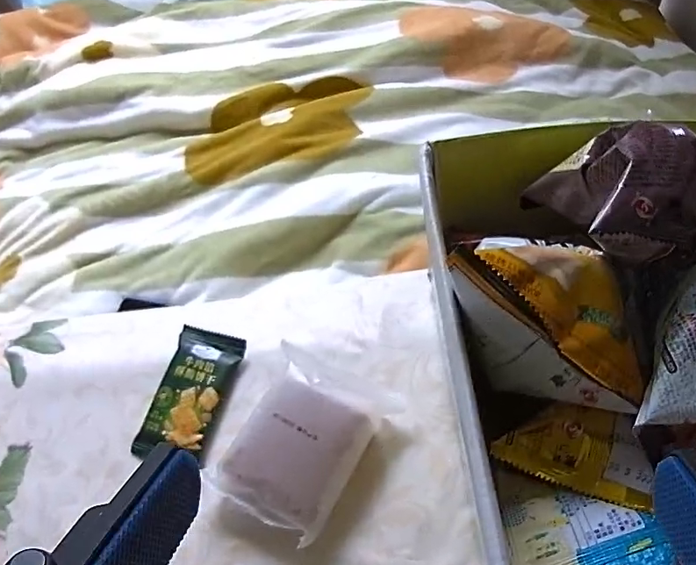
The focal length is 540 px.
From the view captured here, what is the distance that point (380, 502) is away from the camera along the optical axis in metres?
0.290

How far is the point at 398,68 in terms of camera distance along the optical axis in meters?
0.812

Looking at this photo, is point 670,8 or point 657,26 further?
point 670,8

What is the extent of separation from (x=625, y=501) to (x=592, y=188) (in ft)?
0.503

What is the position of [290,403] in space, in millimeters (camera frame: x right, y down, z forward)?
(-33, 67, 297)

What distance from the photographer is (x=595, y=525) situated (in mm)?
197

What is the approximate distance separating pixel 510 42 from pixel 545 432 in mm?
786

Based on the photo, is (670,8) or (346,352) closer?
(346,352)

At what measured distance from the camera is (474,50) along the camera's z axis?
0.820 metres

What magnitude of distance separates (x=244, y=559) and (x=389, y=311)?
7.49 inches

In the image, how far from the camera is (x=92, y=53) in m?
0.892

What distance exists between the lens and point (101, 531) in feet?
0.267

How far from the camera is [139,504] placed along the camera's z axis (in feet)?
0.301

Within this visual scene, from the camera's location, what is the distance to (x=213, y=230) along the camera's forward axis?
66.4cm

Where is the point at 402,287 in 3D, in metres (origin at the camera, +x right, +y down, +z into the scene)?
(0.039, 0.003, 0.385)

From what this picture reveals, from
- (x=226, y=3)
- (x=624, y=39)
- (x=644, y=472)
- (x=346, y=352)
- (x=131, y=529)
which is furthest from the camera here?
(x=226, y=3)

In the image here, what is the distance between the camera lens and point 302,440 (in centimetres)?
28.4

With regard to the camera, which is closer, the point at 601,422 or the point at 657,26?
the point at 601,422

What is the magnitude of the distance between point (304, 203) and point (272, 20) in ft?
1.578

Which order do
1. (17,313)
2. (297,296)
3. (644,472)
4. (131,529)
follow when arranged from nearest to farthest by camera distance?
(131,529) → (644,472) → (297,296) → (17,313)

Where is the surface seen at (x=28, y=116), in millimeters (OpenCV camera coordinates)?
(-599, -304, 837)

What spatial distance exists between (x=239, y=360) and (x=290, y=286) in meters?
0.268

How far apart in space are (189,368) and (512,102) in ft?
2.127
